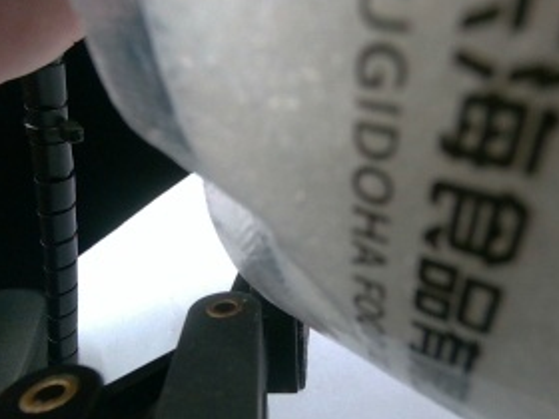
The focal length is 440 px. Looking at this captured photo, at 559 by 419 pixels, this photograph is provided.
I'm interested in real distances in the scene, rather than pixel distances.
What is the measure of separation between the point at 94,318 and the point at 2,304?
0.101 metres

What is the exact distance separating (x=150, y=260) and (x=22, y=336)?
0.134 metres

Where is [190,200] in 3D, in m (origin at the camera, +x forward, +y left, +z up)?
(0.373, 0.072, 0.007)

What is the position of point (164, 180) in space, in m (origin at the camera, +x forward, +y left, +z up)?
(0.415, 0.103, 0.026)

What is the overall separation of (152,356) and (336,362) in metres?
0.123

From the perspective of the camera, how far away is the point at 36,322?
0.220m

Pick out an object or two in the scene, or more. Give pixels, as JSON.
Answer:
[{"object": "translucent pouch", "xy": [472, 178]}]

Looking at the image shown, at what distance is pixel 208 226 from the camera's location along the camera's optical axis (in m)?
0.339

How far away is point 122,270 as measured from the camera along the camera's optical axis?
35.0cm

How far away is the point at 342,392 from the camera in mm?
206

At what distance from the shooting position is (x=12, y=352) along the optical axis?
8.13 inches

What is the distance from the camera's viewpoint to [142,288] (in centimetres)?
32.5

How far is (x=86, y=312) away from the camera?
1.098 feet

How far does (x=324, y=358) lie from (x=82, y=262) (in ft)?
0.797

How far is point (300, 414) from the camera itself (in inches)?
8.23
